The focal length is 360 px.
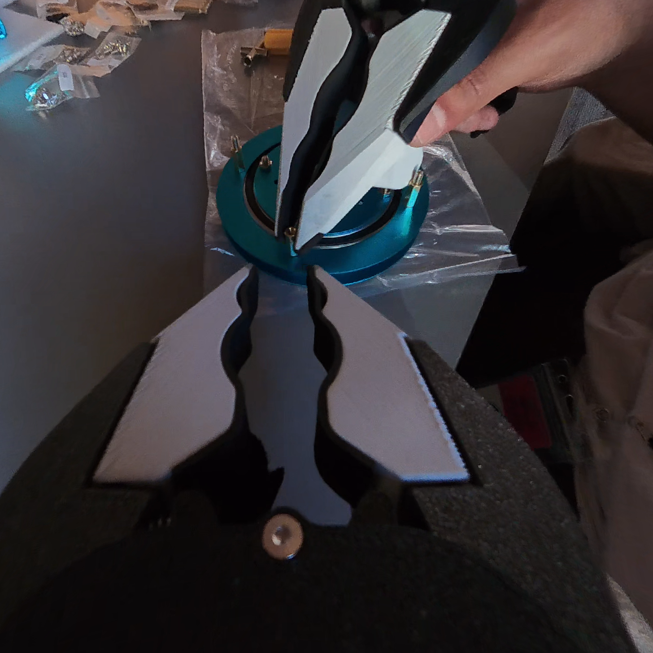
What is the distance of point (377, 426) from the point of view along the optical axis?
0.247ft

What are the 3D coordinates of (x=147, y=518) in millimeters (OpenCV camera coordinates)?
(-29, 30, 57)

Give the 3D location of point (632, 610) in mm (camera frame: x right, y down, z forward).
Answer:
(147, 137, 205)

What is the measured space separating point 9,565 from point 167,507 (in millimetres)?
22

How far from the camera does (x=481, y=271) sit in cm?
21.2

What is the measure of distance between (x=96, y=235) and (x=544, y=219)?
44.7 cm

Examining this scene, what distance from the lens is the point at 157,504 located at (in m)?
0.06

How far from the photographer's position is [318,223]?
0.16 meters

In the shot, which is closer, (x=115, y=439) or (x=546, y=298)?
(x=115, y=439)

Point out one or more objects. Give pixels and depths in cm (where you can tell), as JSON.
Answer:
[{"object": "grey table", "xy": [21, 245], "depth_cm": 20.4}, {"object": "small brass standoff", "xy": [290, 231], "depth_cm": 16.7}, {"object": "clear plastic bag", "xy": [459, 217]}, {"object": "round teal-blue anodised metal disc", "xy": [363, 252], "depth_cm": 18.0}]

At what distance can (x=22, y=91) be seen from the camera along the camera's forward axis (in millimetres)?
268

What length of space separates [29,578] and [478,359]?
1.034 feet

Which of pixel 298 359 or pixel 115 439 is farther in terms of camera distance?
pixel 298 359

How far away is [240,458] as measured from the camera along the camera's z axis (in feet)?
0.24

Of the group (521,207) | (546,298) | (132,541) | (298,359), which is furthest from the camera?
(546,298)

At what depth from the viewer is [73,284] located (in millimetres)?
195

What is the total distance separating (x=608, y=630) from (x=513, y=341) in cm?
29.9

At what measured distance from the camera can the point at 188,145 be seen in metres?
0.25
